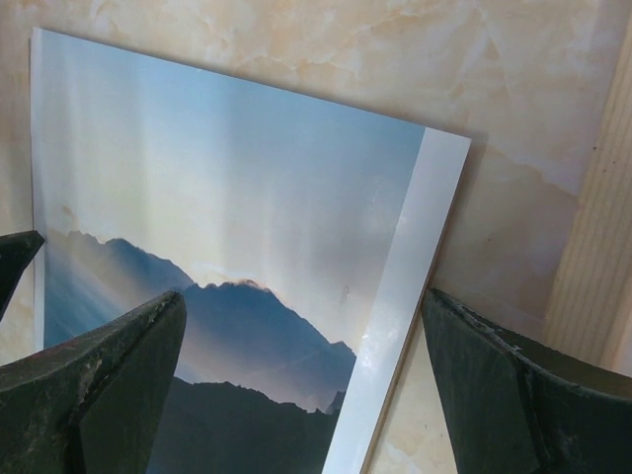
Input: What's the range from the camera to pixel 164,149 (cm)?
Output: Roughly 22.4 centimeters from the viewpoint.
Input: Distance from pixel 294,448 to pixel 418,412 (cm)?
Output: Looks like 7.2 centimeters.
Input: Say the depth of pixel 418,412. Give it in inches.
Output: Roughly 6.3 inches.
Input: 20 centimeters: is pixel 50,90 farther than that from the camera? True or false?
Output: true
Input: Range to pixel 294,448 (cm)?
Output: It's roughly 20.1 centimeters from the lens.
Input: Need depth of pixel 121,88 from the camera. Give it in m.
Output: That's 0.237 meters.
